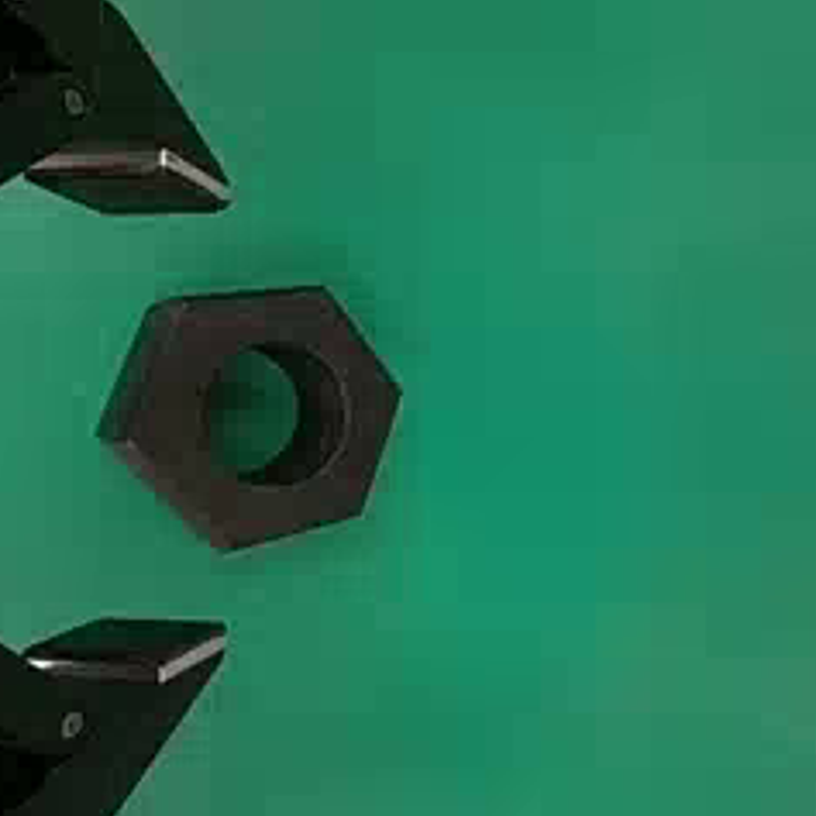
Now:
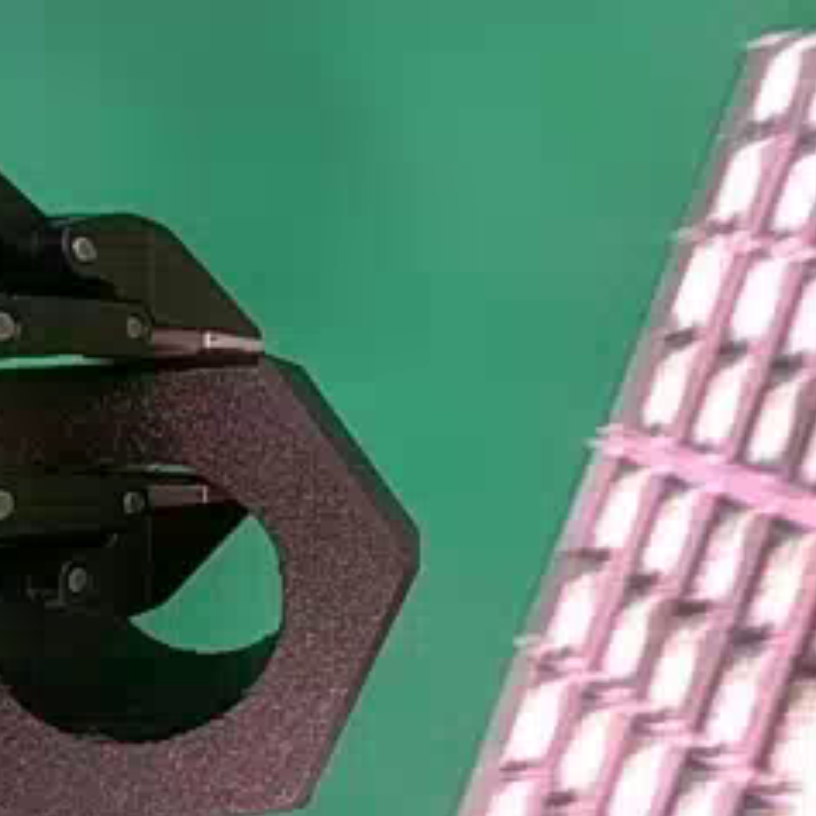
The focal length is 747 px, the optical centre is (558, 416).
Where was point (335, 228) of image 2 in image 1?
[624, 209]
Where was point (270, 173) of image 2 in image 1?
[574, 179]
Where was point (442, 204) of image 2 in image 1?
[689, 169]
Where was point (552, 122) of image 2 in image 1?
[748, 74]
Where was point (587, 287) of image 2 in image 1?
[814, 208]
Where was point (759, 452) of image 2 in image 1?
out of view
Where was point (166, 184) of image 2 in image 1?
[517, 206]
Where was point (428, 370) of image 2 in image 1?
[715, 309]
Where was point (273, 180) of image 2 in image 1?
[577, 184]
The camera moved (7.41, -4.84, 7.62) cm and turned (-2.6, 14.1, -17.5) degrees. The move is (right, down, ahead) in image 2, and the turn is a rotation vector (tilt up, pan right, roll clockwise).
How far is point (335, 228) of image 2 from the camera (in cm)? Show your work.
In image 1: (624, 209)
Lens distortion: small
Corrected for the turn = (624, 209) rotated by (2.6, -14.1, 17.5) degrees = (507, 175)
Disparity in x = 507 - 335 = 172 px
Pixels from centre = 507 - 558 = -51 px
Depth = (focal length * move right - pixels from centre * move ahead) / disparity = (747 * 7.41 - (-51) * 7.62) / 172 = (5535.27 - (-388.62)) / 172 = 5923.89 / 172 = 34.4 cm
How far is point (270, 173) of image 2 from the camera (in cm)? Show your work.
In image 1: (574, 179)
Lens distortion: small
Corrected for the turn = (574, 179) rotated by (2.6, -14.1, 17.5) degrees = (468, 126)
Disparity in x = 468 - 270 = 198 px
Pixels from centre = 468 - 558 = -90 px
Depth = (focal length * move right - pixels from centre * move ahead) / disparity = (747 * 7.41 - (-90) * 7.62) / 198 = (5535.27 - (-685.8)) / 198 = 6221.07 / 198 = 31.4 cm
